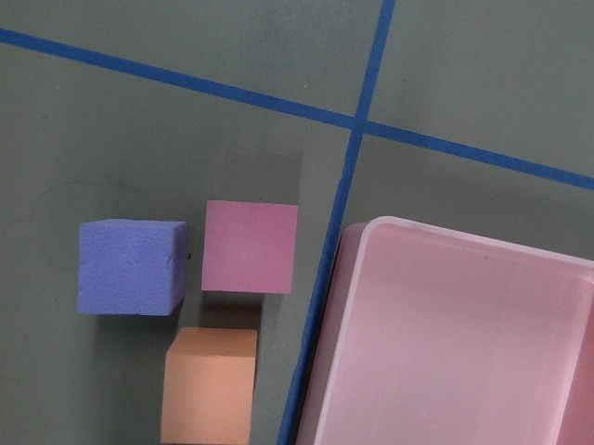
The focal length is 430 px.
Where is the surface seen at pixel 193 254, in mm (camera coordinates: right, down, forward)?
(-83, 27, 342)

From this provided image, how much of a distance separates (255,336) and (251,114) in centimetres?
17.5

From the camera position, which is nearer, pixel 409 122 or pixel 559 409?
pixel 409 122

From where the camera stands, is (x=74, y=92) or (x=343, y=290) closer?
(x=343, y=290)

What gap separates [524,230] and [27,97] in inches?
16.24

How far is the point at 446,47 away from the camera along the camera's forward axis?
0.347m

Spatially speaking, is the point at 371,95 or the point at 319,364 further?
the point at 371,95

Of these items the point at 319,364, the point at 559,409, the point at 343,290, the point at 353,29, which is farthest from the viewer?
the point at 559,409

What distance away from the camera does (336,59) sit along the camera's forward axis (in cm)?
34.1

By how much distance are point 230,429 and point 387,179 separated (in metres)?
0.221

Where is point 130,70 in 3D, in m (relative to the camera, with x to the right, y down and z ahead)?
(-0.128, -0.115, 0.329)

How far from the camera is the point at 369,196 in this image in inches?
13.78

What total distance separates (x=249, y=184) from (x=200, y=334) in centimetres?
12.2

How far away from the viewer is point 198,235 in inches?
13.43

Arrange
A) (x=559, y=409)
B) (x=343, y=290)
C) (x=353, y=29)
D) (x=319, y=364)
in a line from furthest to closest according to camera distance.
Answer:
(x=559, y=409)
(x=353, y=29)
(x=319, y=364)
(x=343, y=290)

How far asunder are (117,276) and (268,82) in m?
0.183

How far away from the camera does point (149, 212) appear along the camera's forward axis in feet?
1.105

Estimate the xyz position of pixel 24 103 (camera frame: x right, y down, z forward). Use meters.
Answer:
(-0.207, -0.089, 0.324)

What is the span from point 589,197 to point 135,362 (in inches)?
15.91

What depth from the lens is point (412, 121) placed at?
34.9cm

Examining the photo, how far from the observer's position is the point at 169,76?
0.331 m

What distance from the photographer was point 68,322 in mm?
337

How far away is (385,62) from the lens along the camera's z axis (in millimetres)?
344
